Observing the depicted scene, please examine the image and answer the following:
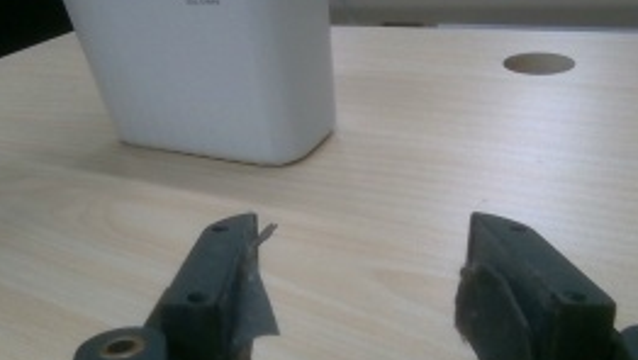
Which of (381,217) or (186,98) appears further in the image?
(186,98)

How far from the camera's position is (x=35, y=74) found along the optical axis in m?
0.512

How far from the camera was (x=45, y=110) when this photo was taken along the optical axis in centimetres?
42.1

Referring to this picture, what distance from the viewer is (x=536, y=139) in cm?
29.3

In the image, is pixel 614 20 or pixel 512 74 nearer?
pixel 512 74

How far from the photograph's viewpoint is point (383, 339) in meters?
0.182

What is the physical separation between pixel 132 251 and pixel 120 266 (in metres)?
0.011

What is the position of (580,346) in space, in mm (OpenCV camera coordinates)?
(36, 23, 71)

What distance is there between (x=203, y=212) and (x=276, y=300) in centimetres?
8.0

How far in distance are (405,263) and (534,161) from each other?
0.105 m

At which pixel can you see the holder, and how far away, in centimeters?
[203, 42], 26.8 centimeters

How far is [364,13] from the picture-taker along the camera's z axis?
1.771 metres

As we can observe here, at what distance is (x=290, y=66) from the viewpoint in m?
0.271

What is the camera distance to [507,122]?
315 mm

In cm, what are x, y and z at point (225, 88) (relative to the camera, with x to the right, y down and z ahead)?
(-4.9, -4.7, 27.8)

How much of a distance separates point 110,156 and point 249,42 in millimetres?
135

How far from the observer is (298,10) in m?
0.264
